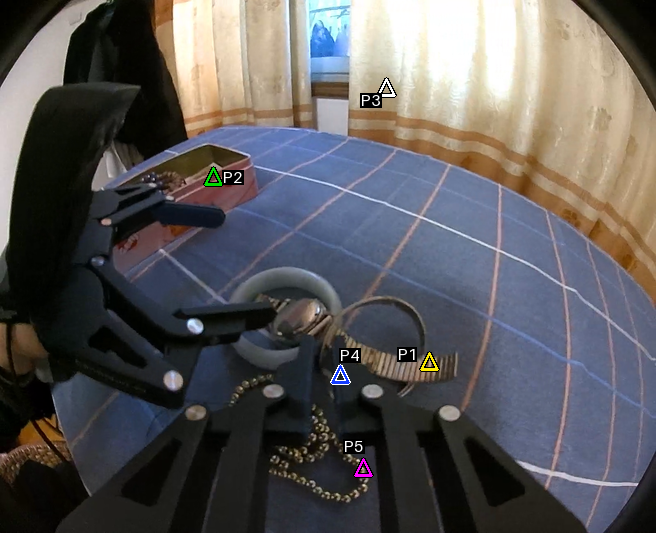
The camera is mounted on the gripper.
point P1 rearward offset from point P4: 3.7 cm
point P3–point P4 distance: 81.2 cm
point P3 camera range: 57.8 cm
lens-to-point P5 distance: 9.6 cm
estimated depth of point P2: 22.4 cm
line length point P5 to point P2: 26.7 cm
